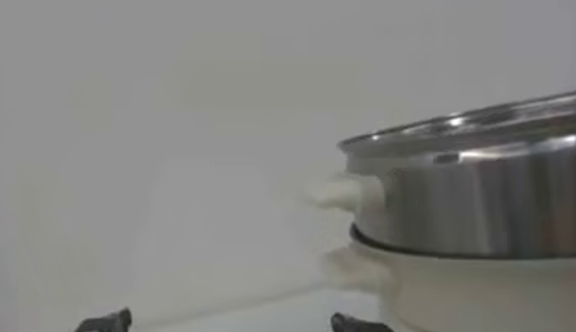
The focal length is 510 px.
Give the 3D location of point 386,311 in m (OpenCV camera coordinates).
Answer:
(0.073, 0.110, 0.391)

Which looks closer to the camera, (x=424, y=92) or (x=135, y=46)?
(x=135, y=46)

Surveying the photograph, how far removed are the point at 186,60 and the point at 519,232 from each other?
48.7cm

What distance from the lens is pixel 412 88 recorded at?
2.420 feet

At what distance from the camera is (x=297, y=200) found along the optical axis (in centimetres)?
72.0

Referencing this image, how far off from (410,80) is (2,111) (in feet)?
1.816

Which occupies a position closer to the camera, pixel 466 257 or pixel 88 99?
pixel 466 257

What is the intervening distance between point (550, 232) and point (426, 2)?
51.5cm

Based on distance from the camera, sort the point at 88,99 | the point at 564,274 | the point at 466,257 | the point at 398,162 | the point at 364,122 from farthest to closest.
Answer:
the point at 364,122 > the point at 88,99 > the point at 398,162 > the point at 466,257 > the point at 564,274

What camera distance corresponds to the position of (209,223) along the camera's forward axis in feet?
2.284

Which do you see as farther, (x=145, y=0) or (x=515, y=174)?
(x=145, y=0)

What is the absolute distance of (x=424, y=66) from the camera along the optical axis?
0.738 metres

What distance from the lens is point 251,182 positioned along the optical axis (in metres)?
0.702

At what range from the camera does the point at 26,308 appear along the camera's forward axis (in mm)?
654

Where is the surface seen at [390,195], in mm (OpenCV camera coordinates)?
(66, 20, 345)

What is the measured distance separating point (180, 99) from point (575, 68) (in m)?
0.562

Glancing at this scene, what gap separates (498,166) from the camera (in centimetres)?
29.4

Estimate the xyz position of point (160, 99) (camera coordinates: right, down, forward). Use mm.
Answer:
(-171, -89, 663)

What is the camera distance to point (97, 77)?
2.106ft

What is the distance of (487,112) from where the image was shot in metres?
0.510

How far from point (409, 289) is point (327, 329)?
264mm

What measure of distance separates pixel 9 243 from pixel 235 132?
346 mm

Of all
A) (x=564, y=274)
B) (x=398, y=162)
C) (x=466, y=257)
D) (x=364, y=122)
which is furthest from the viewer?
(x=364, y=122)
